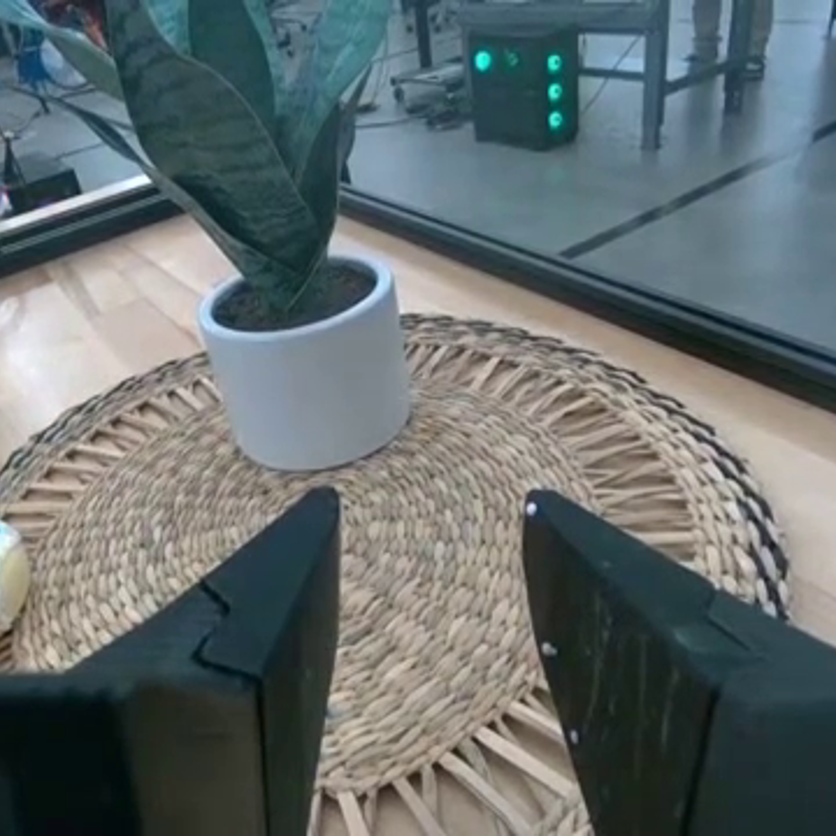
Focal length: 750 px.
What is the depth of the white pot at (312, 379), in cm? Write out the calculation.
Actual span ≈ 9.1 cm
Edge pixels: (220, 386), (403, 346)
Span in pixels = √((403 - 220)² + (386 - 346)²) = 187 px
Depth = focal length × actual span / span in pixels = 750 × 9.1 / 187 = 36.5 cm
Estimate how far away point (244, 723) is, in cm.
6.1
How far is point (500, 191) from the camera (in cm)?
272.9
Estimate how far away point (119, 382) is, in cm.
47.0
